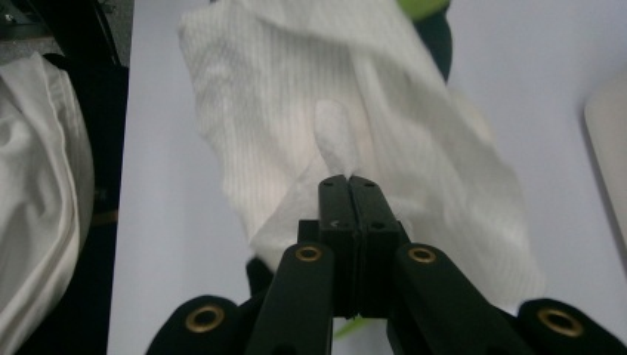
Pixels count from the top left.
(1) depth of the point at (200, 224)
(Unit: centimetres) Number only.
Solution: 22.7
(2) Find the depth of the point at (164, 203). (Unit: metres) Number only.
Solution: 0.232
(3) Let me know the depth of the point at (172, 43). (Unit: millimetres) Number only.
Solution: 285
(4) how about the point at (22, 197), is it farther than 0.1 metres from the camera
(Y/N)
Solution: Y.
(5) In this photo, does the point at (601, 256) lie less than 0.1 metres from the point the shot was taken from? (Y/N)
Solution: N.
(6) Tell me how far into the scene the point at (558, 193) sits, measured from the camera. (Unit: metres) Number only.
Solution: 0.244
